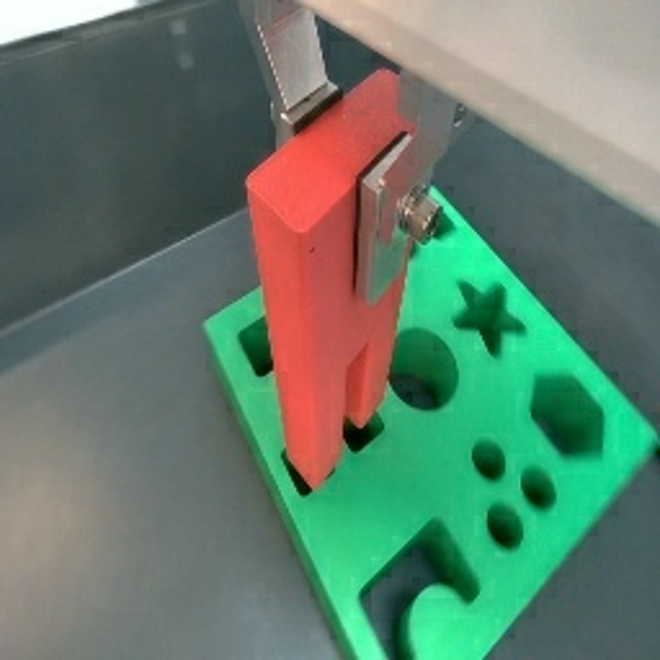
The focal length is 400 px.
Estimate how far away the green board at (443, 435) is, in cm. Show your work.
Physical size: about 23.6 cm
Edges: (284, 517), (589, 360)
Apparent size = sqrt((589 - 284)^2 + (517 - 360)^2) = 343 px
Distance = focal length * physical size / apparent size = 400 * 23.6 / 343 = 27.5 cm
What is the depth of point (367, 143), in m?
0.117
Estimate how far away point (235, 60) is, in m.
0.355
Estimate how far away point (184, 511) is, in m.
0.284
